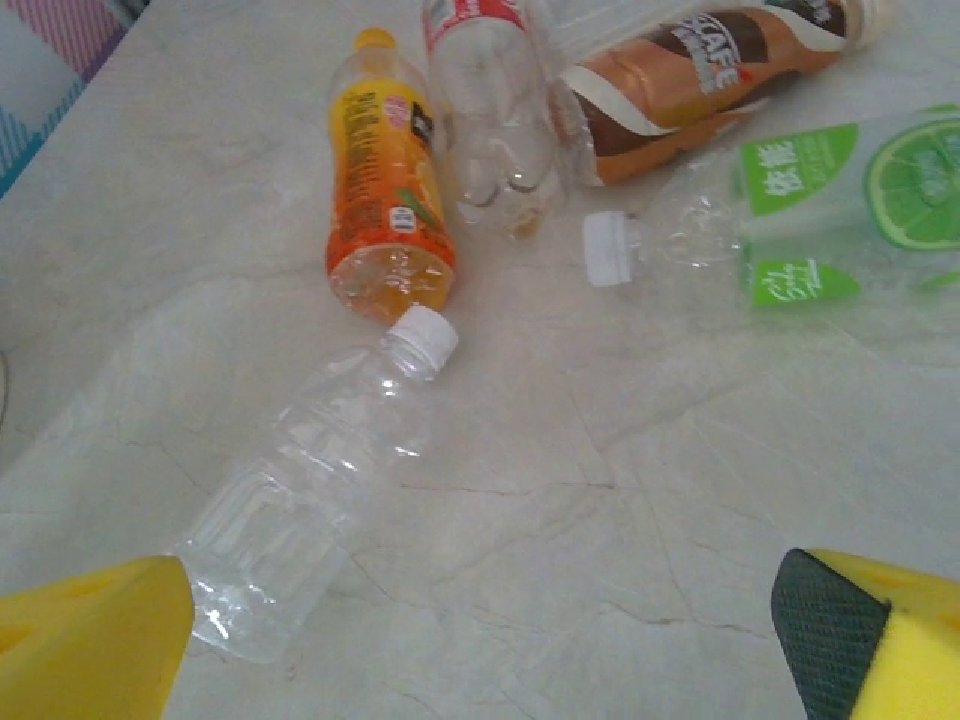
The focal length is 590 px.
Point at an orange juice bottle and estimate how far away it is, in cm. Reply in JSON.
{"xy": [392, 261], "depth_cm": 27.7}
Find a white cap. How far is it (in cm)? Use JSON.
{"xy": [422, 326], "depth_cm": 27.5}
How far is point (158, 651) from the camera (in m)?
0.085
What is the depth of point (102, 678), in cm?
7.3
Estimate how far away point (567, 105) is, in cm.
27.3
